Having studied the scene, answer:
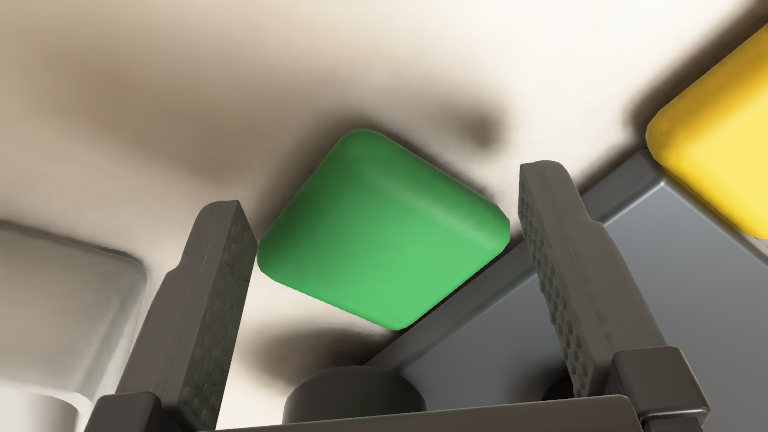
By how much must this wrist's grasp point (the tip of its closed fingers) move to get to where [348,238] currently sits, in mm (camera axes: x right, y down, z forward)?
(-9, 9, 10)

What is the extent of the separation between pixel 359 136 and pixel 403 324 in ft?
0.228

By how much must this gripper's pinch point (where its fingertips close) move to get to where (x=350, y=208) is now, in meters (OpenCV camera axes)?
(-0.008, 0.001, 0.003)

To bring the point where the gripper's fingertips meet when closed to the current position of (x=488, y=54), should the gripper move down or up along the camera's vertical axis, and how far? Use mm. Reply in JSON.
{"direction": "up", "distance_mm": 37}

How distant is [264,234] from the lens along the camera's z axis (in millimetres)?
157

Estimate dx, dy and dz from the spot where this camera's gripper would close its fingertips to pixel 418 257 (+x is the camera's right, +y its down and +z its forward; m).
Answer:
(0.011, 0.014, 0.016)

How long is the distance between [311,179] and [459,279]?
2.12 inches

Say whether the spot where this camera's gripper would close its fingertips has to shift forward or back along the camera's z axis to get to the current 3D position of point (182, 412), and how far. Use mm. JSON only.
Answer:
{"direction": "back", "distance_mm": 42}

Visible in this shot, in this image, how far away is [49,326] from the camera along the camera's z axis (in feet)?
0.462

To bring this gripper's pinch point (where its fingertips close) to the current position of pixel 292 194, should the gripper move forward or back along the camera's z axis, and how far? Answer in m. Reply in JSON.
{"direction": "forward", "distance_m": 0.023}

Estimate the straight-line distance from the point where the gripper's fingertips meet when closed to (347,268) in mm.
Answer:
27

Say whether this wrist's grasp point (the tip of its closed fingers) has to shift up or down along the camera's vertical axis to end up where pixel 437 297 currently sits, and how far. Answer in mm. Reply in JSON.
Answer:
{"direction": "down", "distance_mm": 28}

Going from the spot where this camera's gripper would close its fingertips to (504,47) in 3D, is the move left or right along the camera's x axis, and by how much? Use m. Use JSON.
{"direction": "right", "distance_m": 0.030}

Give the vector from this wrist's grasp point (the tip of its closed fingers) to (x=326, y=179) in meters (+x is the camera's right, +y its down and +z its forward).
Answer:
(-0.014, -0.007, 0.001)

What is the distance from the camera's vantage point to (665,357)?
3.07 inches

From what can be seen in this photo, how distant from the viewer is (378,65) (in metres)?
0.126

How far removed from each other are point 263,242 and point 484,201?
6.6 centimetres

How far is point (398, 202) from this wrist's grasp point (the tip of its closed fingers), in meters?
0.005

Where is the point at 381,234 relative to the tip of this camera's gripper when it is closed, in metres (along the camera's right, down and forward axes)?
(0.000, 0.008, 0.010)

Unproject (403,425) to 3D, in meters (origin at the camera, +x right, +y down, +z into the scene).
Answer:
(0.003, 0.027, 0.067)
